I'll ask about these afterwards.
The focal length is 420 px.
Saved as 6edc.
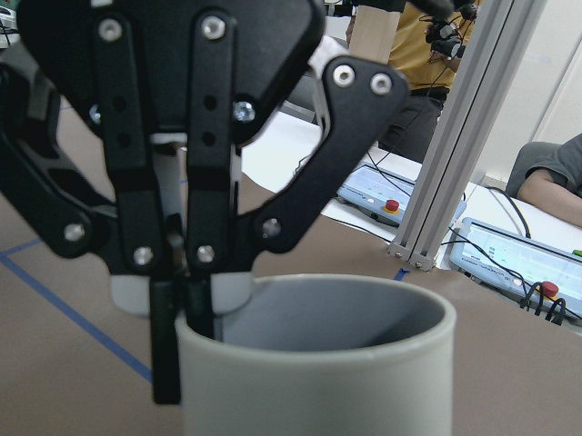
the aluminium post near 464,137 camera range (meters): 0.529
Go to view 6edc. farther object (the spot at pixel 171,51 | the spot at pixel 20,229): spot at pixel 20,229
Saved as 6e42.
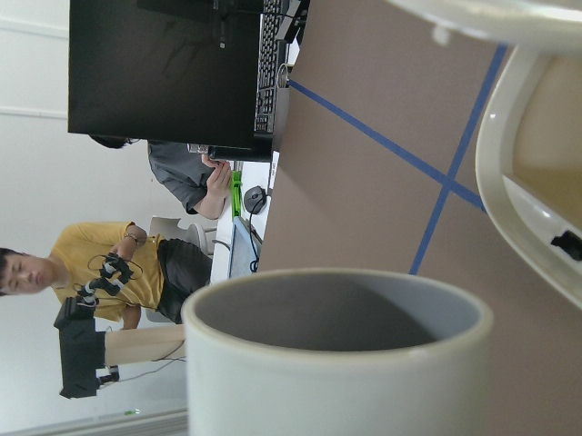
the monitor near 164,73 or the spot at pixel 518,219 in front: spot at pixel 518,219
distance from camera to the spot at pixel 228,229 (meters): 1.443
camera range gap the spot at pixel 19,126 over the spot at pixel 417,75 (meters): 1.874
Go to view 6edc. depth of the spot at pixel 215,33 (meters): 0.102
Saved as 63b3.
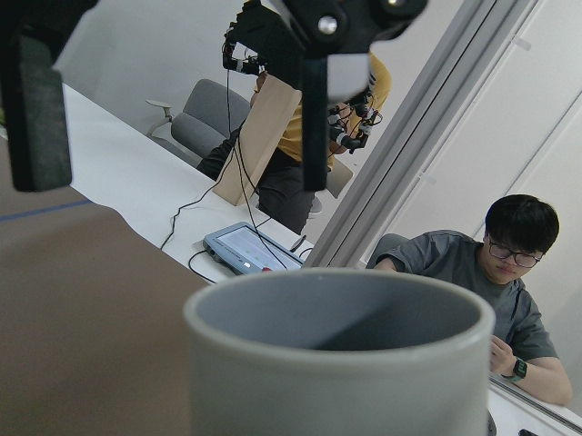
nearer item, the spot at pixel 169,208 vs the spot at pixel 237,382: spot at pixel 237,382
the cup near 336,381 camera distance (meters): 0.082
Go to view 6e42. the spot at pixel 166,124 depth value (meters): 0.732
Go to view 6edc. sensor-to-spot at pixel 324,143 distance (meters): 0.111
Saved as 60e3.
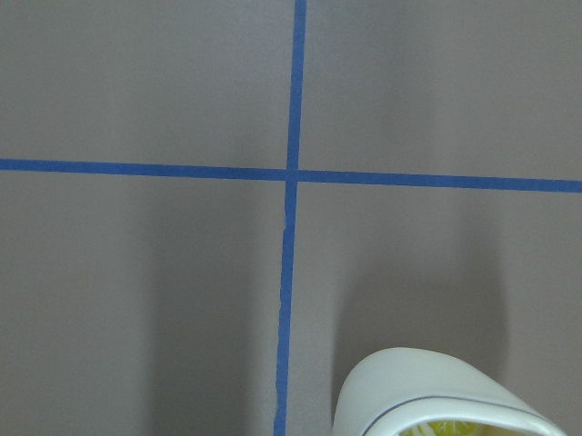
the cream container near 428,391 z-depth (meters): 0.234
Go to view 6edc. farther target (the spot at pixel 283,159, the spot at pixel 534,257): spot at pixel 283,159
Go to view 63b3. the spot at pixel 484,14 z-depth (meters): 0.459
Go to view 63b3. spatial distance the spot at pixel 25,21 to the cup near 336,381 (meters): 0.135
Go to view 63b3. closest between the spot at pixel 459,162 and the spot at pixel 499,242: spot at pixel 499,242
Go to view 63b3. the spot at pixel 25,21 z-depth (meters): 0.126
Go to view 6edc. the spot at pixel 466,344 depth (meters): 0.513
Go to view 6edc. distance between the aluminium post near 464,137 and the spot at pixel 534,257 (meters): 0.486
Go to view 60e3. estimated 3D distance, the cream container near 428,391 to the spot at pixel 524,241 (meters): 0.185
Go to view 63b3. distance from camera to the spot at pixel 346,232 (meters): 0.556
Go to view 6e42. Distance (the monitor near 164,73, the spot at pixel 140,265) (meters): 1.483
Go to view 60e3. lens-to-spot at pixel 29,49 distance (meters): 0.372
